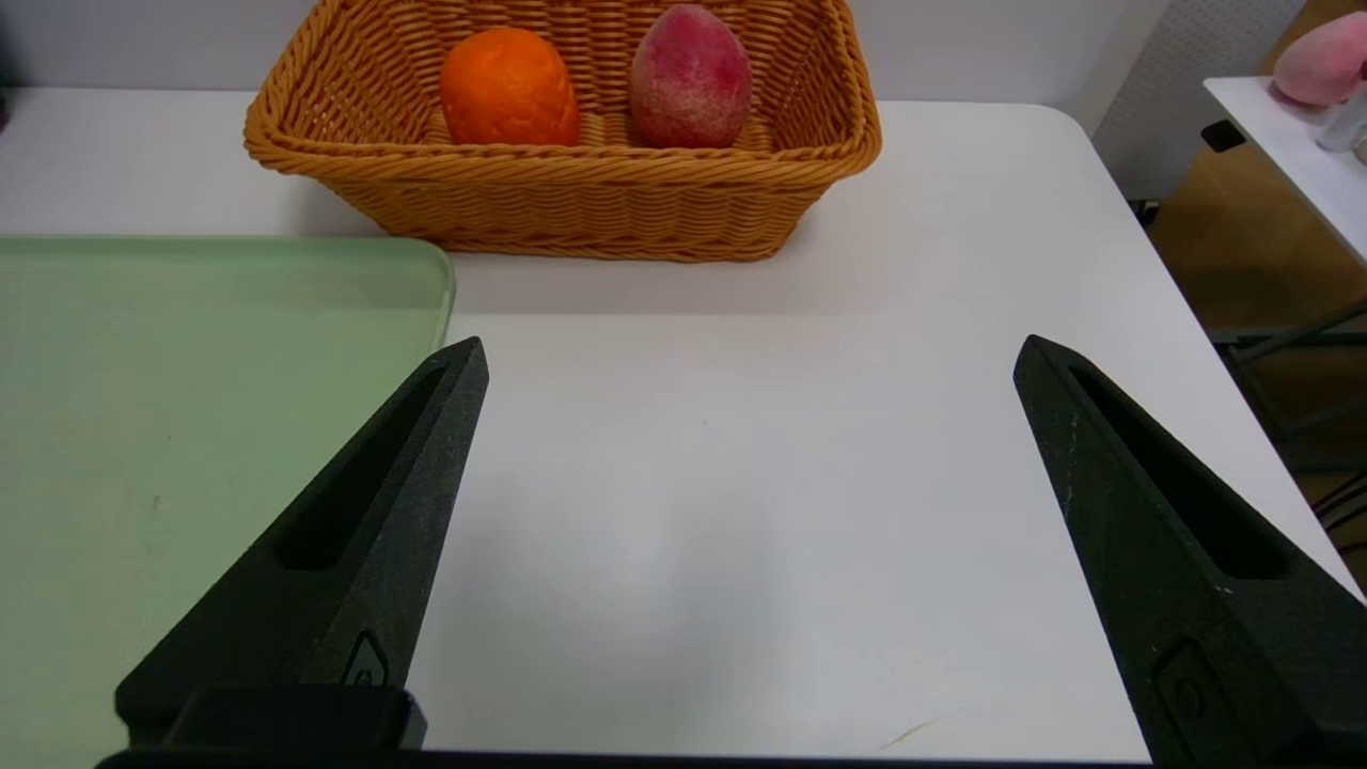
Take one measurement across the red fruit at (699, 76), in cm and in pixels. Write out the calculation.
True size ~ 6.8 cm
Edge pixels: (631, 76), (751, 76)
Size in the image = 751 - 631 = 120 px
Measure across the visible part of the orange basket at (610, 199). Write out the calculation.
True size ~ 29.0 cm
Edge pixels: (245, 130), (879, 130)
Size in the image = 879 - 245 = 634 px
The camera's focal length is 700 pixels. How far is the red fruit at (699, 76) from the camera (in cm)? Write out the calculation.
Distance = focal length * true size / size in the image = 700 * 6.8 / 120 = 39.7 cm
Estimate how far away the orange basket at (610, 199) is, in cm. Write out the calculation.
Distance = focal length * true size / size in the image = 700 * 29.0 / 634 = 32.0 cm
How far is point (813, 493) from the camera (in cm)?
30.9
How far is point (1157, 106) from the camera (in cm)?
142.1
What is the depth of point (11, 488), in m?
0.292
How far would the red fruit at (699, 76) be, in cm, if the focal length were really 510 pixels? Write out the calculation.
Distance = focal length * true size / size in the image = 510 * 6.8 / 120 = 28.9 cm
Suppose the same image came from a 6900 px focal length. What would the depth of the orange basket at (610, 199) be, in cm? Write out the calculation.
Distance = focal length * true size / size in the image = 6900 * 29.0 / 634 = 315.6 cm
